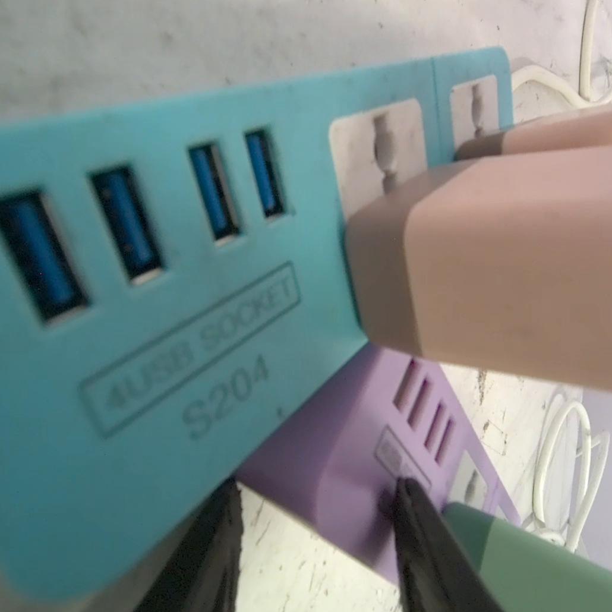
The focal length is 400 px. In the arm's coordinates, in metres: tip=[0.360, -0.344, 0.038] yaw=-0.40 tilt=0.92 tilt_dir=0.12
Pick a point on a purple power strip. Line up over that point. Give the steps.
Purple power strip: at (382, 424)
Where the gripper would land: (320, 506)
Offset right in the image ≈ 0.006 m
Offset up in the image ≈ 0.019 m
Image right, in the arm's axes = (cos(yaw), sin(yaw)) = (cos(-0.40), sin(-0.40)) = (0.921, -0.389)
Image up, in the arm's axes = (-sin(yaw), cos(yaw)) = (0.389, 0.921)
Move = offset right × image right + offset up × image up = 0.006 × (0.921, -0.389) + 0.019 × (0.389, 0.921) = (0.013, 0.015) m
Goal = tip + move = (0.360, -0.344) + (0.013, 0.015) = (0.373, -0.329) m
Distance to move = √(0.013² + 0.015²) = 0.01985 m
Lined up to begin with (within 0.02 m)? 0.01985 < 0.02, so yes
